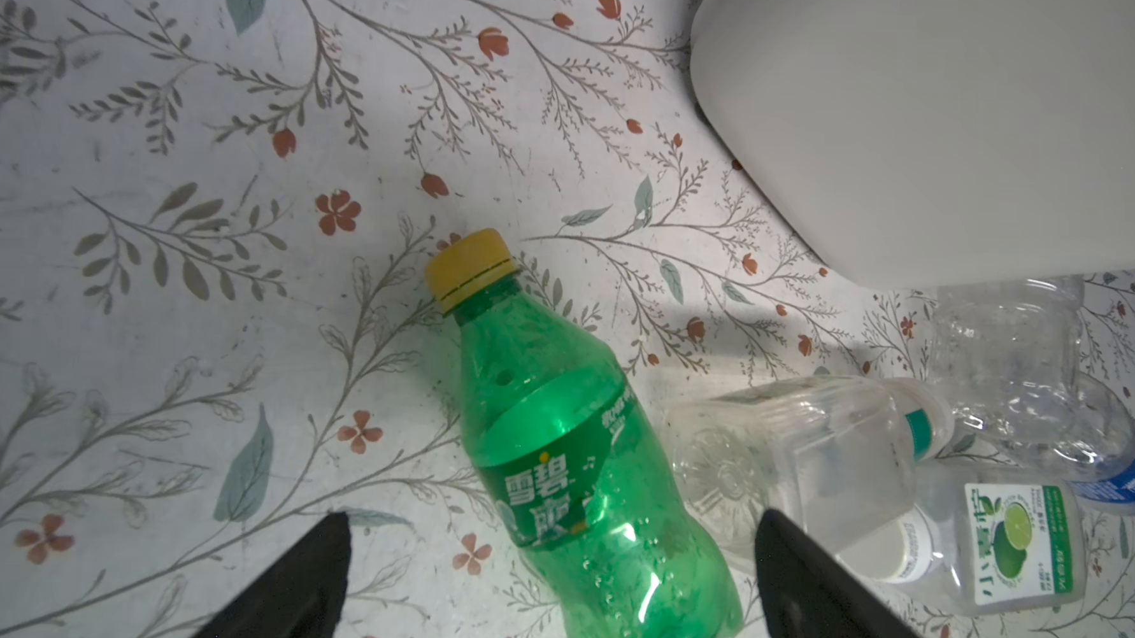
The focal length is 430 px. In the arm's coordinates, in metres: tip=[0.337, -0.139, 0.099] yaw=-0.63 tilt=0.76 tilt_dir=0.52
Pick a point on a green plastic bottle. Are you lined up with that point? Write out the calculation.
Green plastic bottle: at (560, 444)
Spot straight below the gripper: (499, 497)
Error right in the picture ≈ 0.015 m
Error up in the picture ≈ 0.016 m
Picture right, in the arm's axes = (cos(yaw), sin(yaw)) = (cos(-0.63), sin(-0.63)) = (0.808, -0.589)
Picture up, in the arm's axes = (-sin(yaw), cos(yaw)) = (0.589, 0.808)
Move = error right × picture right + error up × picture up = 0.015 × (0.808, -0.589) + 0.016 × (0.589, 0.808) = (0.022, 0.004) m
New position = tip + move = (0.337, -0.139) + (0.022, 0.004) = (0.359, -0.135) m
Distance to move = √(0.022² + 0.004²) = 0.022 m
Lined up (within 0.02 m)? 0.022 ≥ 0.02, so no
